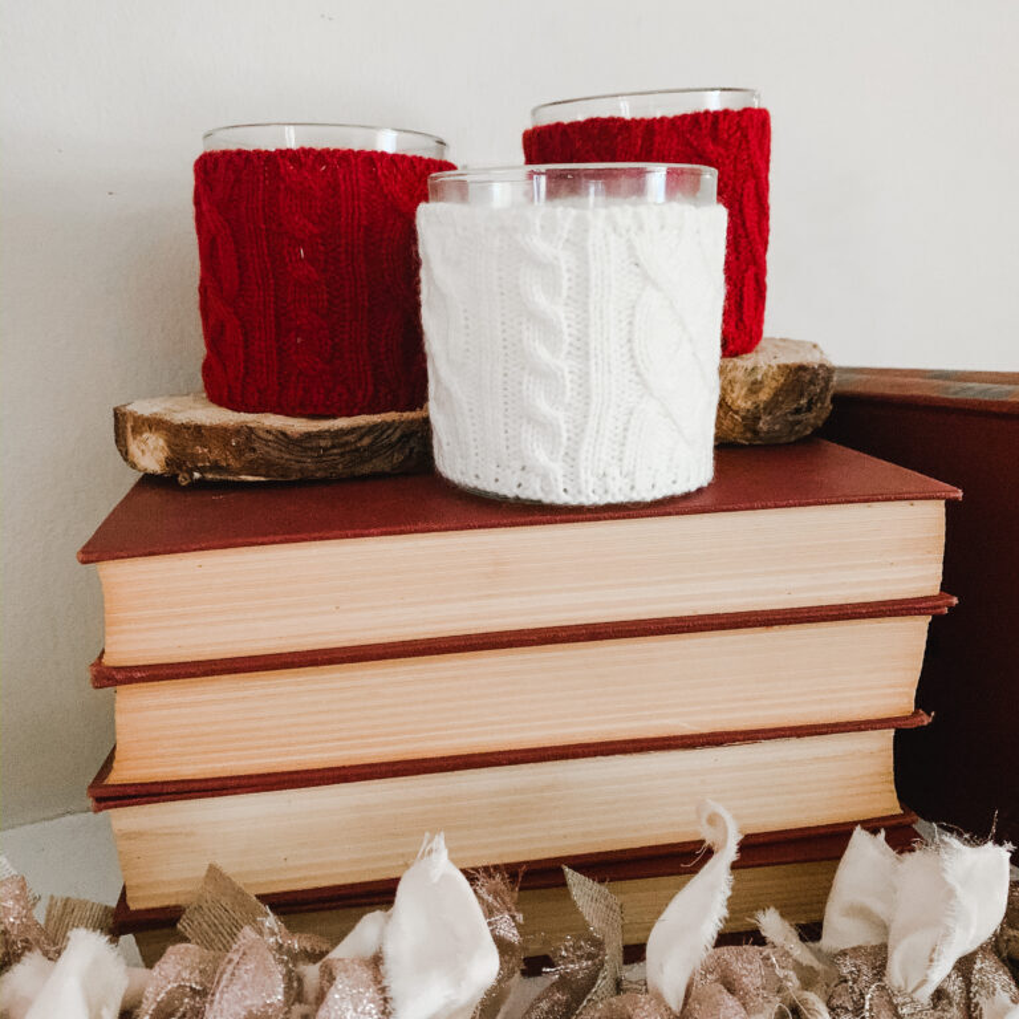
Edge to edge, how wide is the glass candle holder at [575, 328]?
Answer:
About 8.1 cm
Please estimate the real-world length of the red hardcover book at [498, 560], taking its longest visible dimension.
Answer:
About 23.1 cm
